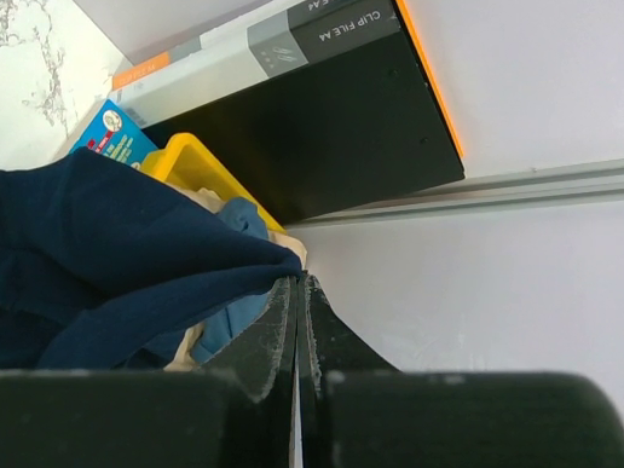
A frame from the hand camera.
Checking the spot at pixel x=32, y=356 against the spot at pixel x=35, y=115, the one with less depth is the spot at pixel x=32, y=356.
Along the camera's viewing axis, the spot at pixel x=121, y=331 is 219 mm out.
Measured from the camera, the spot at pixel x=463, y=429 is 32 mm away.
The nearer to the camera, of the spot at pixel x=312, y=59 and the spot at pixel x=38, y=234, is the spot at pixel x=38, y=234.
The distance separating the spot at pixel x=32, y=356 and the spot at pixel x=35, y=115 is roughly 232 mm.
